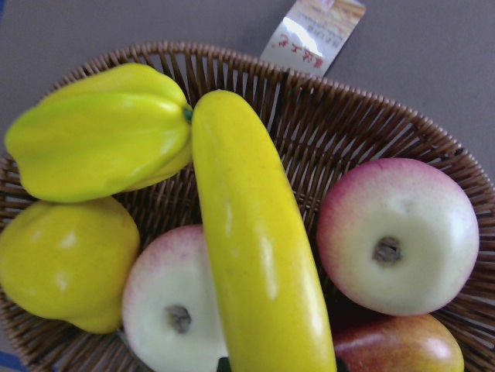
Input: How wide is the starfruit at pixel (x=110, y=133) from the gripper's point of view?
Output: I'd put it at 6.0 cm.
Input: Estimate the actual length of the starfruit at pixel (x=110, y=133).
Output: I'd say 8.8 cm.
Input: Pick the nearer of the starfruit at pixel (x=110, y=133) and the basket.
Output: The starfruit sits closer.
